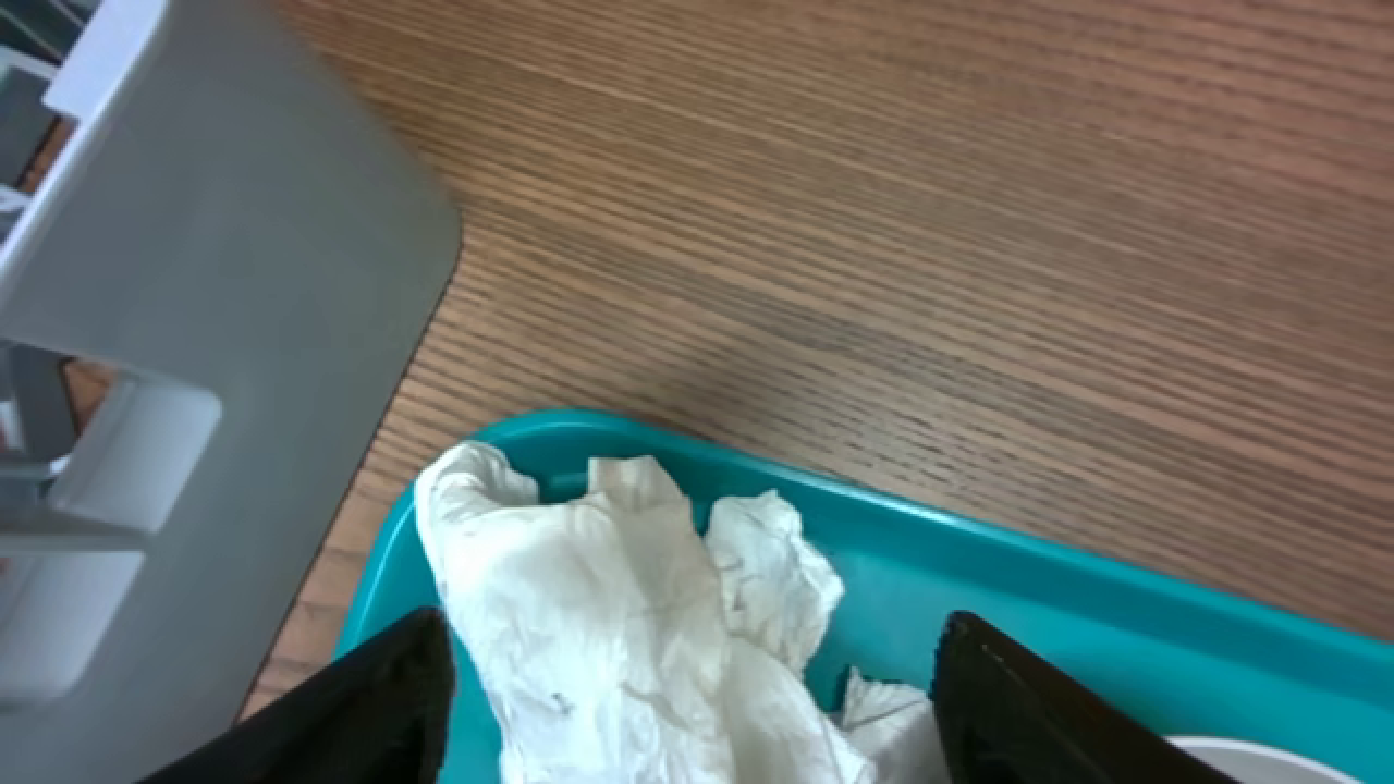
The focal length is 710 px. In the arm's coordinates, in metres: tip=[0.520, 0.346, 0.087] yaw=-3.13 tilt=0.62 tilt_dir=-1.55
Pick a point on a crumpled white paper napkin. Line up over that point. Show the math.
Crumpled white paper napkin: at (632, 610)
Going straight down, the gripper lands at: (693, 609)
Offset right in the image: about -0.012 m
Offset up in the image: about 0.001 m
Image right, in the arm's axes = (cos(yaw), sin(yaw)) = (cos(-3.13), sin(-3.13)) = (-1.000, -0.012)
Image up, in the arm's axes = (-sin(yaw), cos(yaw)) = (0.012, -1.000)
Move = offset right * image right + offset up * image up = -0.012 * (-1.000, -0.012) + 0.001 * (0.012, -1.000) = (0.012, -0.001) m
Target = tip + move = (0.520, 0.346) + (0.012, -0.001) = (0.532, 0.345) m
Distance to move = sqrt(0.012^2 + (-0.001)^2) = 0.012 m
Lined up to begin with (within 0.02 m)? 0.012 < 0.02, so yes
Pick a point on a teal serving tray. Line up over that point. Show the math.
Teal serving tray: at (1046, 571)
Going straight down, the gripper lands at: (693, 609)
Offset right in the image: about 0.083 m
Offset up in the image: about 0.006 m
Image right, in the arm's axes = (cos(yaw), sin(yaw)) = (cos(-3.13), sin(-3.13)) = (-1.000, -0.012)
Image up, in the arm's axes = (-sin(yaw), cos(yaw)) = (0.012, -1.000)
Move = offset right * image right + offset up * image up = 0.083 * (-1.000, -0.012) + 0.006 * (0.012, -1.000) = (-0.083, -0.007) m
Target = tip + move = (0.520, 0.346) + (-0.083, -0.007) = (0.437, 0.339) m
Distance to move = sqrt((-0.083)^2 + (-0.007)^2) = 0.083 m
Lined up to begin with (within 0.02 m)? 0.083 >= 0.02, so no
